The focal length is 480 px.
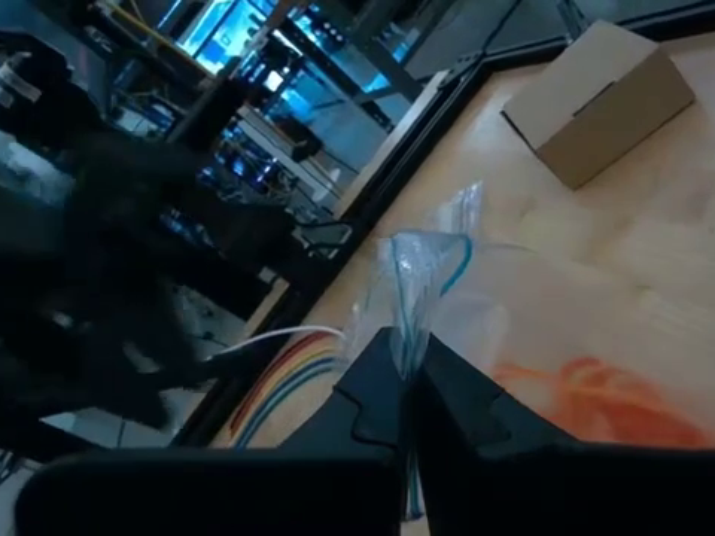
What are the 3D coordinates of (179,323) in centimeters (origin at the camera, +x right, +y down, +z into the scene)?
(-8.8, 2.8, 23.7)

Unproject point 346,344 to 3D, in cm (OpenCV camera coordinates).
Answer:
(-1.2, 8.1, 51.1)

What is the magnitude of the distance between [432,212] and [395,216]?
0.258 feet

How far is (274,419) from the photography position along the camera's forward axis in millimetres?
542

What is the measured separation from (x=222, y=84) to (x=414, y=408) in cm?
94.4

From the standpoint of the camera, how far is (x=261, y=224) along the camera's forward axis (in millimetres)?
591

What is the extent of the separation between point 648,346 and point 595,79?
205 millimetres

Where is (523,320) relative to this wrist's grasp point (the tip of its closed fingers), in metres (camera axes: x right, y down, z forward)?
(0.109, 0.019, 0.239)

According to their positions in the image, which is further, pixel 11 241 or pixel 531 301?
pixel 531 301

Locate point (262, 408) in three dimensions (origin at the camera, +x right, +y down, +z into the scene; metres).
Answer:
(-0.113, 0.168, 0.575)

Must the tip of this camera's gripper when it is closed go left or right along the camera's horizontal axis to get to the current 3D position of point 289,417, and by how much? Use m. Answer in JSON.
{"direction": "left", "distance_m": 0.083}

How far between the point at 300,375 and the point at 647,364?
0.374m

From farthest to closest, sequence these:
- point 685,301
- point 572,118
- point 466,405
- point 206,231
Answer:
point 206,231 > point 572,118 > point 685,301 > point 466,405

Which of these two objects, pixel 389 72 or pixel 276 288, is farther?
pixel 389 72

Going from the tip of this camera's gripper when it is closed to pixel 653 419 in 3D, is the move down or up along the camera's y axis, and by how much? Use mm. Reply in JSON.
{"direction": "down", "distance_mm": 57}

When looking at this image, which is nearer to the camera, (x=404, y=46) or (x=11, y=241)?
(x=11, y=241)

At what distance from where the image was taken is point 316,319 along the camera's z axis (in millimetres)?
609

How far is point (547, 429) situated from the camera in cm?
6.2

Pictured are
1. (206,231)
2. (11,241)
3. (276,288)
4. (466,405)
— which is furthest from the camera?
(276,288)

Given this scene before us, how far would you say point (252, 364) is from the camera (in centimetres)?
63.6

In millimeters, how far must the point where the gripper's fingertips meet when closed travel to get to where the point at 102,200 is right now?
166

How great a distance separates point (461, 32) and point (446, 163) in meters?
2.820

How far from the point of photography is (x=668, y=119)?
35.1cm

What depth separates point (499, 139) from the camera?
527 mm

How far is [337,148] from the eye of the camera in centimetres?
337.5

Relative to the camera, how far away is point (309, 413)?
49.4cm

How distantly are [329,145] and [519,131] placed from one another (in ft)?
10.484
